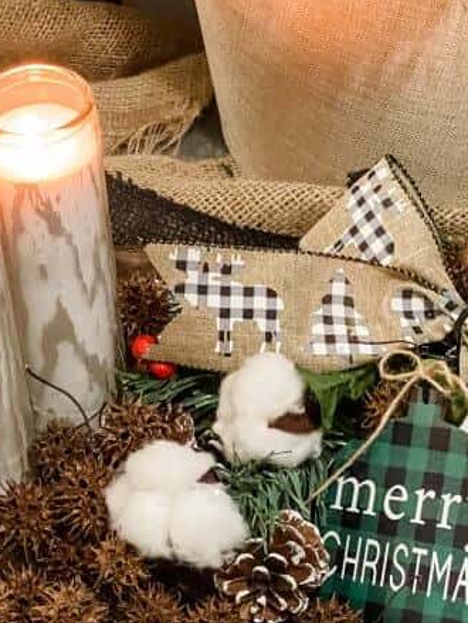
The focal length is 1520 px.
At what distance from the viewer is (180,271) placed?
2.33 ft

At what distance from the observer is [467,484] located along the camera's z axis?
2.07 feet

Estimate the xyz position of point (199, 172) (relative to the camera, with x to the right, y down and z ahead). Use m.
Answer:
(-0.02, -0.08, 0.92)

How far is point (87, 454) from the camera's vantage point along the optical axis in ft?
2.18

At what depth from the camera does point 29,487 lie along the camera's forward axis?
2.13 ft

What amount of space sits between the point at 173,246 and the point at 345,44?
0.15m

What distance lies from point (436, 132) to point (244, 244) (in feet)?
0.39

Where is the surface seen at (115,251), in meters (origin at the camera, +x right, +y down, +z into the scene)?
(-0.06, -0.03, 0.76)

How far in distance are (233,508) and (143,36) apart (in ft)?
1.55

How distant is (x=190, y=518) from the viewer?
0.62 m

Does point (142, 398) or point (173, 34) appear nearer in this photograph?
point (142, 398)

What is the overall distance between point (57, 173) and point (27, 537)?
0.15 meters

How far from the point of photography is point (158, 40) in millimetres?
1015

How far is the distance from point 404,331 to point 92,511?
6.3 inches

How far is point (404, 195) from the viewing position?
0.70m

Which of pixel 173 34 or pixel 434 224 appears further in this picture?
pixel 173 34

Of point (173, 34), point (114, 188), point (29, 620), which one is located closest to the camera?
point (29, 620)

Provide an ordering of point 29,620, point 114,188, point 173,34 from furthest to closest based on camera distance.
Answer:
point 173,34, point 114,188, point 29,620

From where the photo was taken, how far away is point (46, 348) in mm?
661

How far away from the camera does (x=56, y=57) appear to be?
0.99m

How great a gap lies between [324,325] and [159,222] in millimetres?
170

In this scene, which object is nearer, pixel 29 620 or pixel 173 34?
pixel 29 620

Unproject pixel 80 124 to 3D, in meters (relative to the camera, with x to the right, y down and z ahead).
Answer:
(-0.06, -0.07, 0.60)
